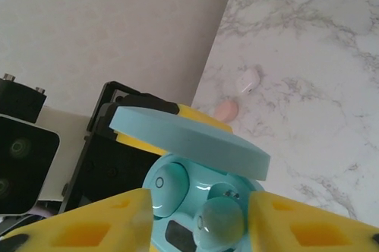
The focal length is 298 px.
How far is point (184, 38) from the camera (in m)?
0.818
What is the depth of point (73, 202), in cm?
16.8
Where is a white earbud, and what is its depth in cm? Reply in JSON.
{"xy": [245, 81], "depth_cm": 63.2}
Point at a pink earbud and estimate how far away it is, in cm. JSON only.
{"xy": [224, 108], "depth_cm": 63.8}
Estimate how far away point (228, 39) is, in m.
0.739
